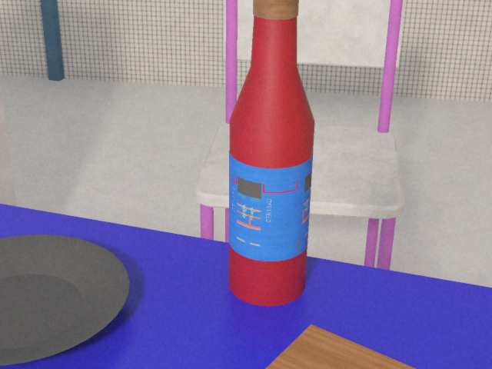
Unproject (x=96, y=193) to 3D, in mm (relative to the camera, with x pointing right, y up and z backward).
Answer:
(-500, -30, -2568)

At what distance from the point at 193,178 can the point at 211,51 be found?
94.9 centimetres

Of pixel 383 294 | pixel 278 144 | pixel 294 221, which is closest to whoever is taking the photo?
pixel 278 144

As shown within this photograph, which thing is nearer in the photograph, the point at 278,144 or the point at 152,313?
the point at 278,144

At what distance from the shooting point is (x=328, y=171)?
1694 millimetres

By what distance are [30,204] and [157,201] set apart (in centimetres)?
41.0

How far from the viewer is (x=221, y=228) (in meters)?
2.373

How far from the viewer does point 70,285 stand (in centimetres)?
59.0

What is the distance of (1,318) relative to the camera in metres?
0.553

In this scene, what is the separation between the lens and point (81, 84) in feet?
11.493

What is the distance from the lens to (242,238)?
55.9cm

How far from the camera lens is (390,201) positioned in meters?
1.574

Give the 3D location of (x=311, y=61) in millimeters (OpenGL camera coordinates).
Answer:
(158, 296, -1843)

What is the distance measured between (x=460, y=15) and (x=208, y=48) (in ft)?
3.577

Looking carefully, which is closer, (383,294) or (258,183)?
(258,183)

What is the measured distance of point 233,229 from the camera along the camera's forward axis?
1.854 ft

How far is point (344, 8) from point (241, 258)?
1.315 m
